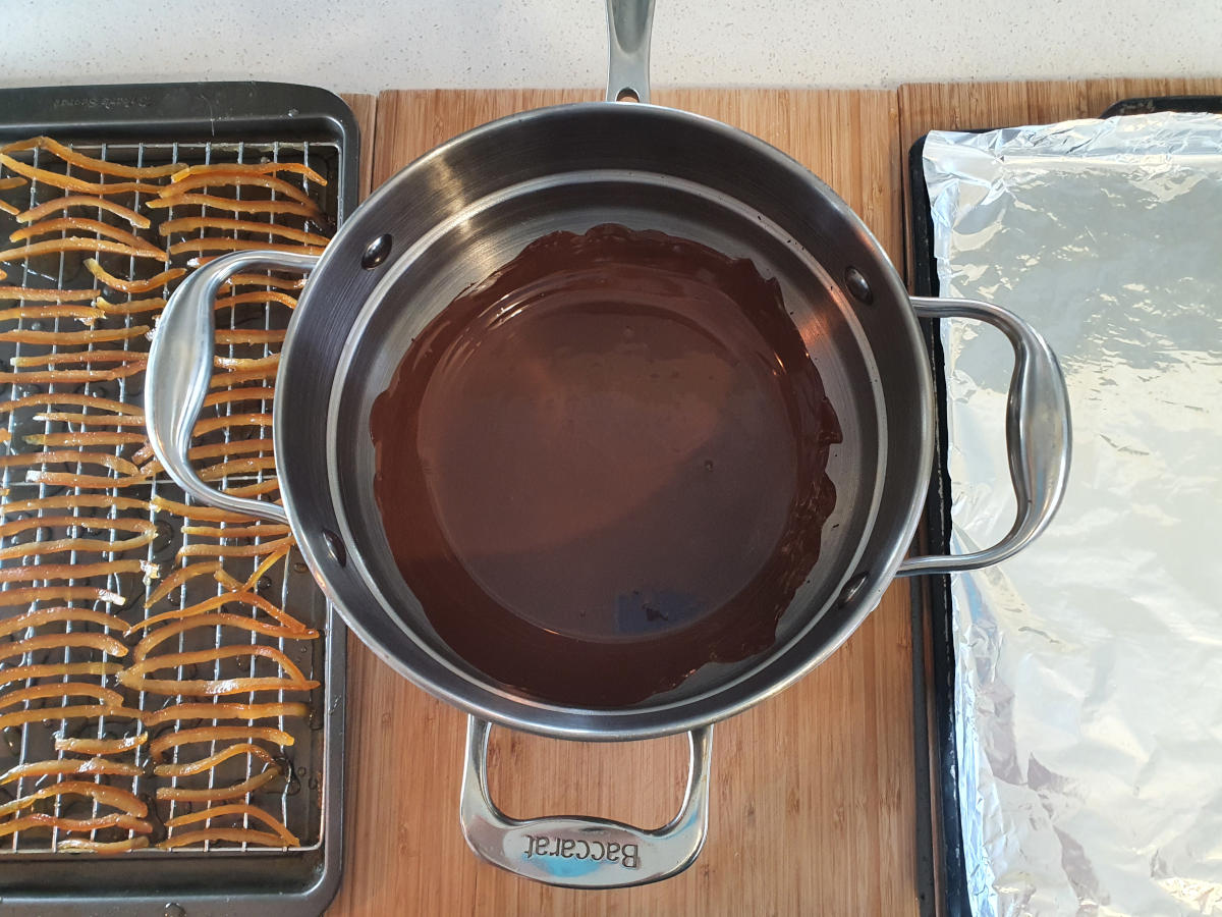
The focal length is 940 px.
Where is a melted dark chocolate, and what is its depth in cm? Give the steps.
Pixel: (605, 467)
Edges: (502, 680), (708, 251)
Size in pixels = √((708 − 502)² + (680 − 251)²) = 476 px
Actual size ≈ 20.5 cm
Depth = focal length × actual size ÷ size in pixels = 940 × 20.5 ÷ 476 = 40.5 cm
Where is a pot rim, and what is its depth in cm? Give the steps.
Pixel: (776, 659)
Edges: (502, 121), (708, 722)
Size in pixels = √((708 − 502)² + (722 − 121)²) = 635 px
Actual size ≈ 22.6 cm
Depth = focal length × actual size ÷ size in pixels = 940 × 22.6 ÷ 635 = 33.5 cm
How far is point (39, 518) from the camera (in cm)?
43.8
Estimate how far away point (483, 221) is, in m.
0.399
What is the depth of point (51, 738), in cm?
44.4
